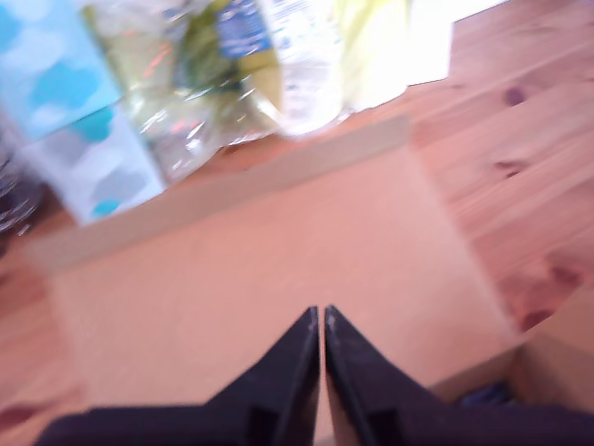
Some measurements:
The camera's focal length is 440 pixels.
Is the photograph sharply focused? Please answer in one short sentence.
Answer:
No, the photograph is noticeably blurry.
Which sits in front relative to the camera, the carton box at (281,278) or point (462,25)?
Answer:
the carton box at (281,278)
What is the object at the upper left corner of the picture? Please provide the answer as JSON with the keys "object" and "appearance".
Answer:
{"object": "box", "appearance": "light blue and white with a pattern of rounded, cloud-like blotches"}
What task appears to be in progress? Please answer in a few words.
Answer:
Possibly packing or unpacking items
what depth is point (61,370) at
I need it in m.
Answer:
0.396m
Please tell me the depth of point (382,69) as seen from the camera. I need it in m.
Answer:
0.572m
